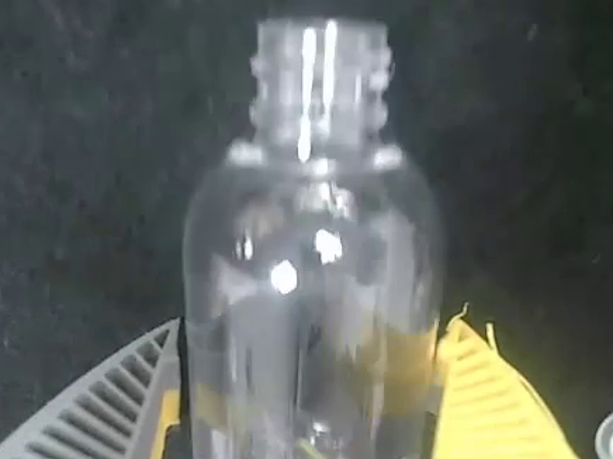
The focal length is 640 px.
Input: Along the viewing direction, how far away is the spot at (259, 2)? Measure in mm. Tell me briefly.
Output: The camera is separated from the spot at (259, 2) by 108 mm.
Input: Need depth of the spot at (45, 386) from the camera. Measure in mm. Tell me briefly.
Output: The estimated depth of the spot at (45, 386) from the camera is 136 mm.
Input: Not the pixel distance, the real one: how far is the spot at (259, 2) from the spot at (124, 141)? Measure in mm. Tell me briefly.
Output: The real-world distance between the spot at (259, 2) and the spot at (124, 141) is approximately 34 mm.
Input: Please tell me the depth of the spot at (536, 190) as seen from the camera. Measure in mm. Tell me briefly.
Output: Seen from the camera, the spot at (536, 190) lies at a depth of 127 mm.
